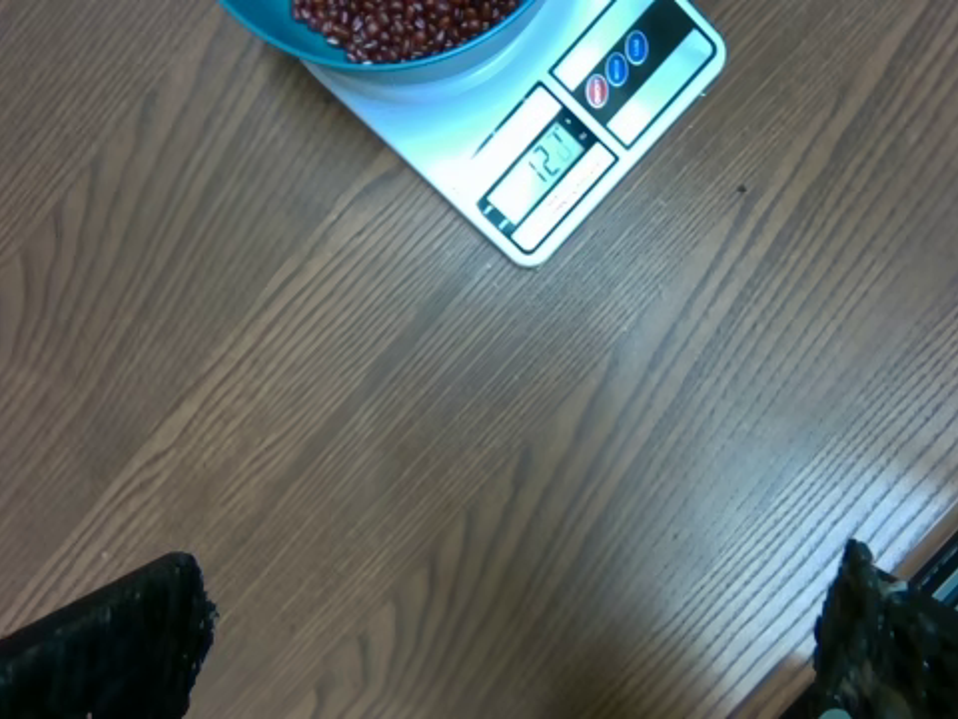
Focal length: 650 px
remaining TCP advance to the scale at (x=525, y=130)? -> 0.274m ahead.
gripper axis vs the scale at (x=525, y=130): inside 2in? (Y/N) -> Y
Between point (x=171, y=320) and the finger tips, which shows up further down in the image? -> The finger tips are further down in the image.
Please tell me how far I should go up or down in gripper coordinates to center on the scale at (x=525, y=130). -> Shift 0.033m up.
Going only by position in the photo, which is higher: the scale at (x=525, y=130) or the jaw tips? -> The scale at (x=525, y=130) is higher in the photo.
